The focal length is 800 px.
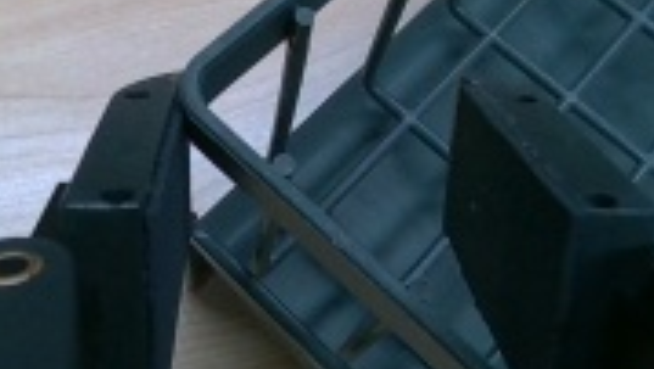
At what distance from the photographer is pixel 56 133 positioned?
7.65 inches

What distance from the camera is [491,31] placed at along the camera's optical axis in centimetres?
21.3

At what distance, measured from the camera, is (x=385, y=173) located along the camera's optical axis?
0.646ft

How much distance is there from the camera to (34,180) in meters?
0.190

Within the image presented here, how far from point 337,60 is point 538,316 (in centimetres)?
13.9

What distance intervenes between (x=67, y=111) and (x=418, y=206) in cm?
9.1

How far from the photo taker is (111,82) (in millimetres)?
201

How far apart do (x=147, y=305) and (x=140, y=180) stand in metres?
0.012

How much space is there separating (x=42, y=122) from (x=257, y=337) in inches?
2.98

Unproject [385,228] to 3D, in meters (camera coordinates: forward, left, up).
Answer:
(0.191, -0.013, -0.010)

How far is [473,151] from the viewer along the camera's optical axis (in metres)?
0.098

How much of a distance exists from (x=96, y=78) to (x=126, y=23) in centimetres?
1.8

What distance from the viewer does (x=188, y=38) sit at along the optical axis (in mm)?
209

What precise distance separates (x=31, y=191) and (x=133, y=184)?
12.3 centimetres

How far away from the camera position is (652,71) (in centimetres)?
22.0

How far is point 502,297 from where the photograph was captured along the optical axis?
0.301 feet

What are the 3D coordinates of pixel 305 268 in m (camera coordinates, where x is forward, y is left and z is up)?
(0.186, 0.006, -0.019)

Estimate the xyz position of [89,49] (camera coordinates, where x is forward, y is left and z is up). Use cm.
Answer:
(20.3, 6.3, 3.6)
